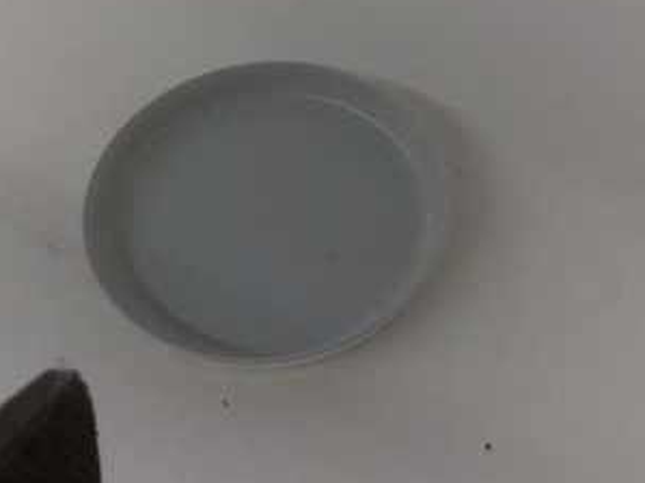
[request] What's the grey bowl's width?
(a) 4.8 inches
(b) 11.0 inches
(c) 16.7 inches
(d) 7.3 inches
[reply] (d) 7.3 inches
[request] Tell me the distance from the camera to the grey bowl.
(a) 42.2 inches
(b) 20.1 inches
(c) 88.7 inches
(d) 9.6 inches
[reply] (b) 20.1 inches
